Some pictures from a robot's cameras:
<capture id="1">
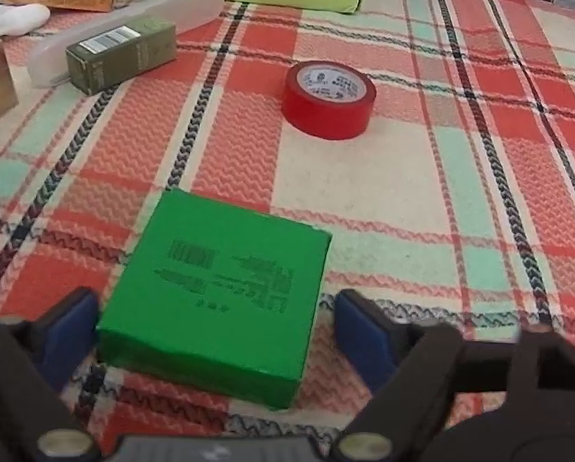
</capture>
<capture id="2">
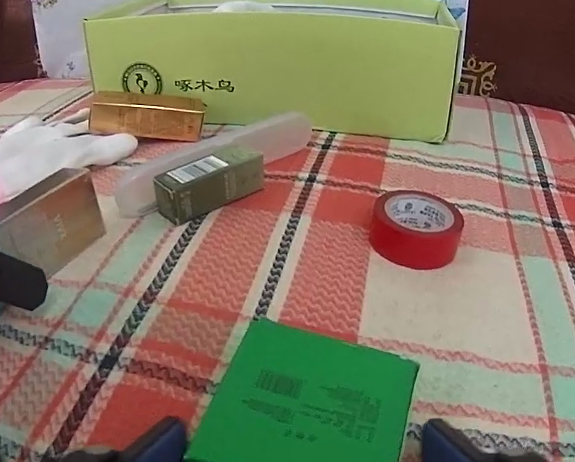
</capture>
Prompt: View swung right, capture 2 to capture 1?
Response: yes

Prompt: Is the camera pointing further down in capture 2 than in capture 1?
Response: no

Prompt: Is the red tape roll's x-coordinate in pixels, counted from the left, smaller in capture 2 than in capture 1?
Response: no

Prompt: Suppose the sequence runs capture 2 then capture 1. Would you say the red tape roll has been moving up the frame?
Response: yes

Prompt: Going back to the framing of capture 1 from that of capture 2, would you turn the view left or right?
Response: right

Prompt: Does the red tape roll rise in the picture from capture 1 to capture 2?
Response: no

